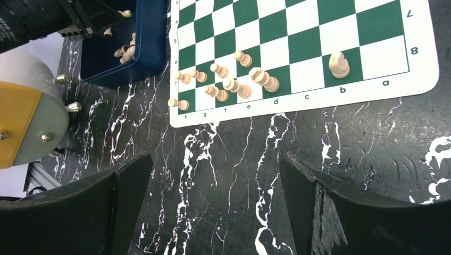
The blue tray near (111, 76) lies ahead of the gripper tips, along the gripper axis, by 26.5 cm.
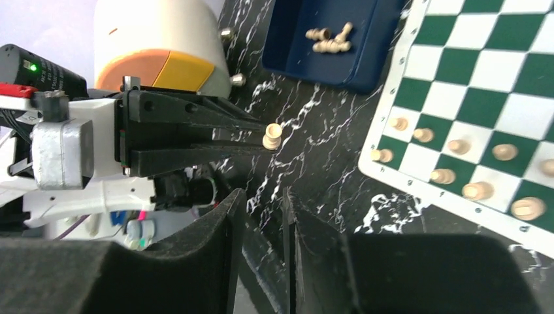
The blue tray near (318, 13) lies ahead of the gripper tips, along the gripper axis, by 38.3 cm.
